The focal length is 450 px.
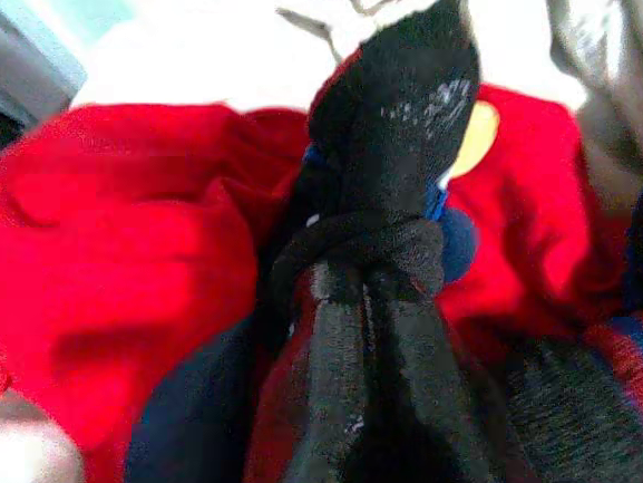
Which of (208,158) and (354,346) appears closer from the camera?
(354,346)

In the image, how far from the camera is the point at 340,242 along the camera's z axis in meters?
0.100

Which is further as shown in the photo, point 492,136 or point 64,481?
point 492,136

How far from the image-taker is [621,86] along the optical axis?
0.444 ft

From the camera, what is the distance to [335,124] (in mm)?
117

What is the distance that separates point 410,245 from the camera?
0.102 meters

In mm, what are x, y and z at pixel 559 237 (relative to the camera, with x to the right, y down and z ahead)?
(60, -1, 112)

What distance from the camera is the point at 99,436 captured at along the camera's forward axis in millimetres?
101

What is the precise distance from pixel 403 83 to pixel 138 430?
97 millimetres

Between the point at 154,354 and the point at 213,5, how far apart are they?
16.1 centimetres

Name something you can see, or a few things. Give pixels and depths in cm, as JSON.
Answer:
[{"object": "dark garment", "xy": [400, 110], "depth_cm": 10.5}]

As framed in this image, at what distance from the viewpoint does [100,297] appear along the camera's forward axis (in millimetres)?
110

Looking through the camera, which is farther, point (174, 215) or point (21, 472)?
point (174, 215)

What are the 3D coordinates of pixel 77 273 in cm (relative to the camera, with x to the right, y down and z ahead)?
(-6.1, 0.8, 11.2)

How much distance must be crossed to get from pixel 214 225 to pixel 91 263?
3.2 centimetres

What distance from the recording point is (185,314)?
0.112 meters

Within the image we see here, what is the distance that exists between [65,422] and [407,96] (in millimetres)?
107

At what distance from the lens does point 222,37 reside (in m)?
0.194
